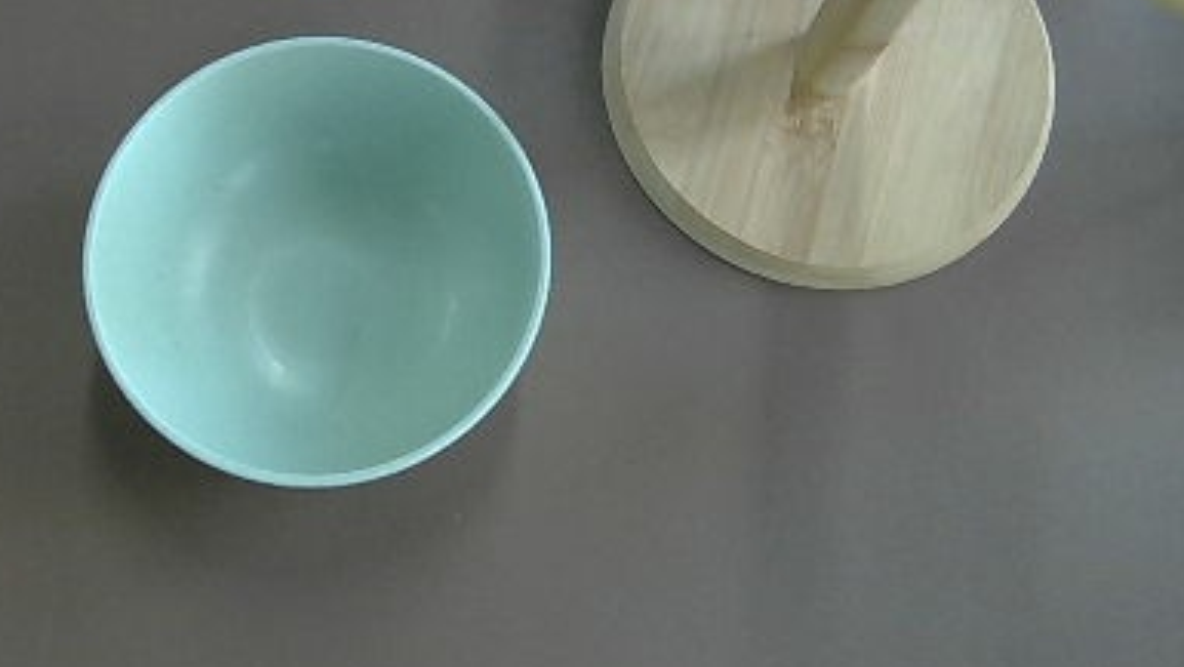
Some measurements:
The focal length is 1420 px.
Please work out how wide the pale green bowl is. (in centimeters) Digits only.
13.3
